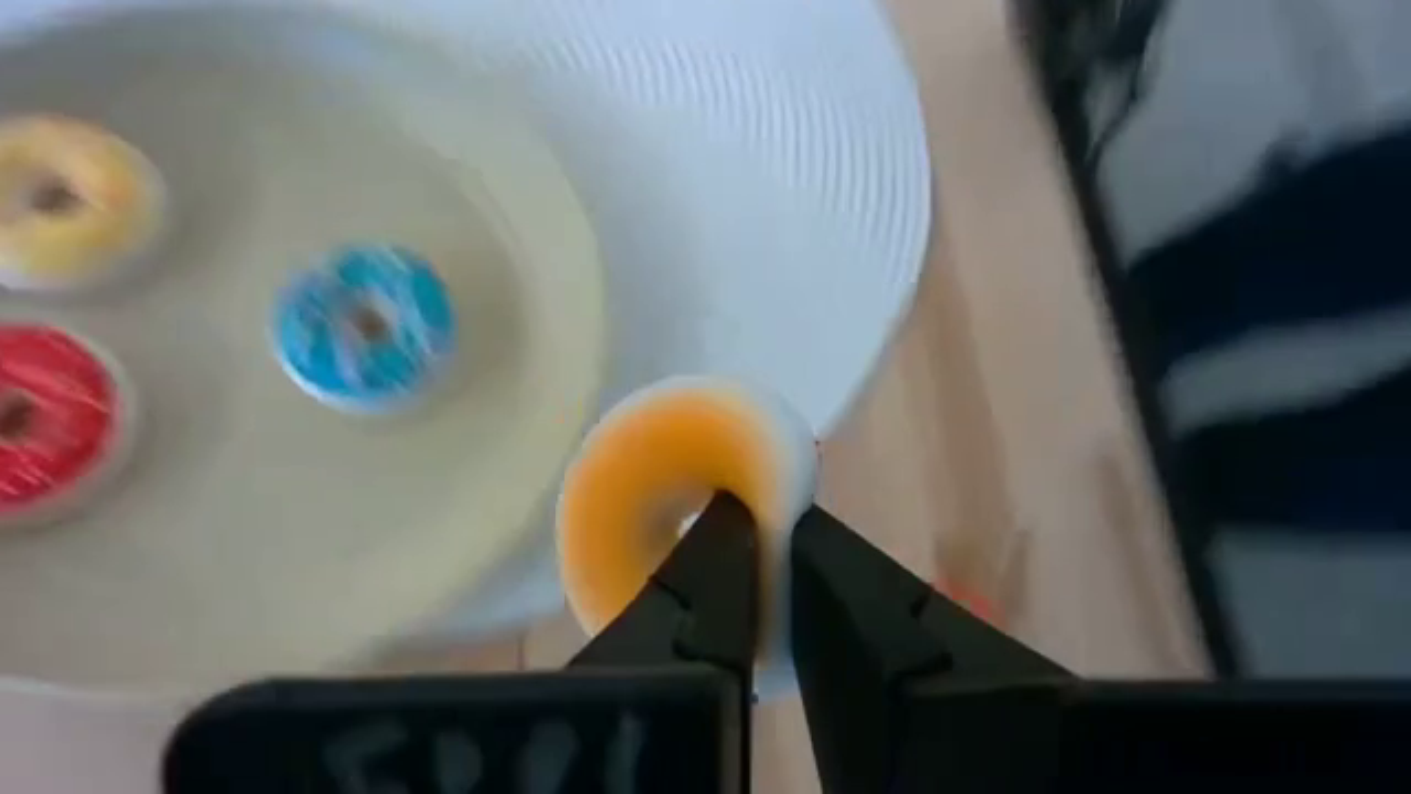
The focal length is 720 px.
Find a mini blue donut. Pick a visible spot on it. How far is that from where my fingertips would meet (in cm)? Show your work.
Where the fingertips would meet: pixel (778, 530), depth ≈ 11.0 cm
Mini blue donut: pixel (364, 312), depth ≈ 19.6 cm
Ahead = object depth − fingertip depth = 19.6 − 11.0 = 8.6 cm
Right of the fingertips ≈ -10.6 cm
Down from the fingertips ≈ -4.5 cm
Distance = √(ahead² + right² + down²) = √(8.6² + (-10.6)² + (-4.5)²) = 14.4 cm
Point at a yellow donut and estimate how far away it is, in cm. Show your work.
Position in the image: (80, 184)
Opposite edges: (81, 122), (81, 283)
Size in the image = 283 − 122 = 161 px
Real size ≈ 4.3 cm
Distance = focal length × real size / size in the image = 720 × 4.3 / 161 = 19.2 cm
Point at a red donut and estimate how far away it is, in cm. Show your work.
Position in the image: (67, 406)
Opposite edges: (65, 331), (65, 501)
Size in the image = 501 − 331 = 170 px
Real size ≈ 4.2 cm
Distance = focal length × real size / size in the image = 720 × 4.2 / 170 = 17.8 cm
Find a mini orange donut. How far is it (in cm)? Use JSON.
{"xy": [697, 437], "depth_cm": 10.6}
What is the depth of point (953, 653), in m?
0.06
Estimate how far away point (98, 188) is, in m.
0.19
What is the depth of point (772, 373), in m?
0.24
